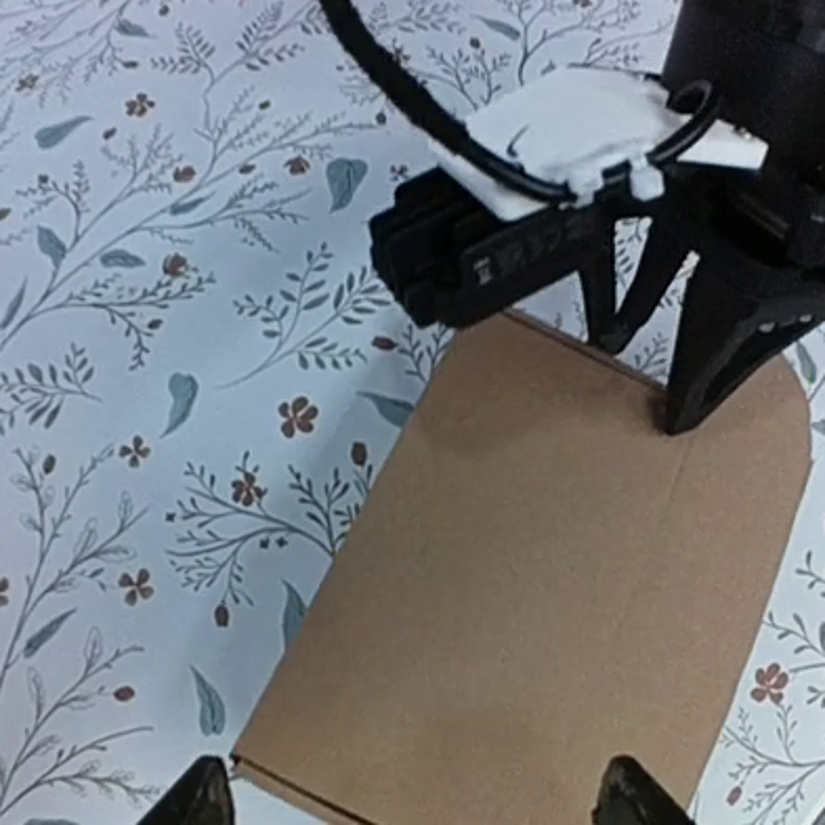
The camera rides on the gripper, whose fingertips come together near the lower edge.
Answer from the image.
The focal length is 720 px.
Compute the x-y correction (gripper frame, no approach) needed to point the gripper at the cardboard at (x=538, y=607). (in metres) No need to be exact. 0.04 m to the right; 0.05 m down
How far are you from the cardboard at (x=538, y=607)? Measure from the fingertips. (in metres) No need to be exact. about 0.13 m
